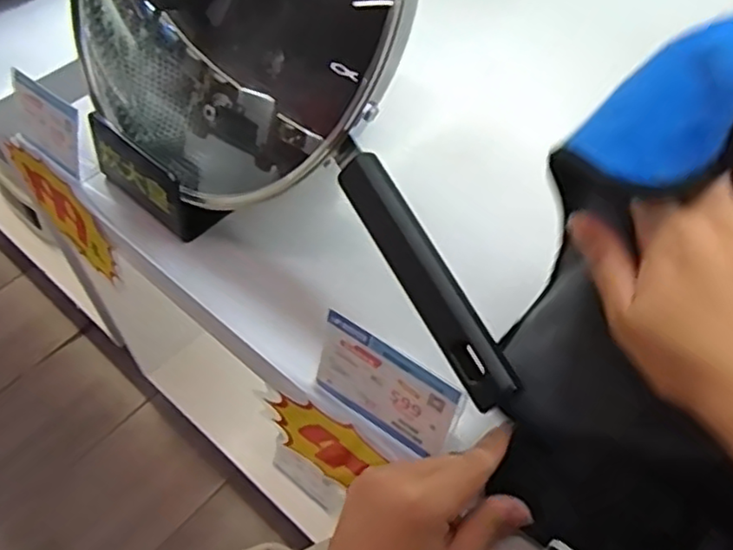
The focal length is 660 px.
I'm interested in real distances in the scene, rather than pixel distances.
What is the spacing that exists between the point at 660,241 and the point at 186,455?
2.705ft

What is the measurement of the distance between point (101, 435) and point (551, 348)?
2.712ft

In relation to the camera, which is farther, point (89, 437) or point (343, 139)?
point (89, 437)

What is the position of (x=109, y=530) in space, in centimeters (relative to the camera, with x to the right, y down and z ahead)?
(-35.7, 35.5, 89.7)

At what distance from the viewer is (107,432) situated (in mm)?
983

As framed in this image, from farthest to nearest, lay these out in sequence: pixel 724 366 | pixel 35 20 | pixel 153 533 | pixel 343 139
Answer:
pixel 153 533
pixel 35 20
pixel 343 139
pixel 724 366

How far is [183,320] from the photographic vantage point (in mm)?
930

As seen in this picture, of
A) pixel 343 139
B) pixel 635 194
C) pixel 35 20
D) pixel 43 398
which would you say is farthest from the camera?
pixel 43 398

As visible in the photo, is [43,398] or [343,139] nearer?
[343,139]

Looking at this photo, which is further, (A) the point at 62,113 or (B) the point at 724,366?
(A) the point at 62,113

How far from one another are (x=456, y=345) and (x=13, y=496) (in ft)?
2.73

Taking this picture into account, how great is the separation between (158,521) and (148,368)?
0.21 metres

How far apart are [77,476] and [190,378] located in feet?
0.75

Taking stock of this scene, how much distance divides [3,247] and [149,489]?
578mm

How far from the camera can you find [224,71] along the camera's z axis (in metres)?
0.59

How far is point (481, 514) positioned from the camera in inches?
14.22

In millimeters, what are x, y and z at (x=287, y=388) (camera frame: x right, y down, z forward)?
(-53, 76, 438)

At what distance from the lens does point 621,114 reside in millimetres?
334

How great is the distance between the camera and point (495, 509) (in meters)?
0.36

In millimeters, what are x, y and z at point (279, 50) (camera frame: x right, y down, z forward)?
(-76, -196, 571)

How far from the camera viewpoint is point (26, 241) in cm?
116.0

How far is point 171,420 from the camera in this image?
999 millimetres

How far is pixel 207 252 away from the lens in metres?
0.53
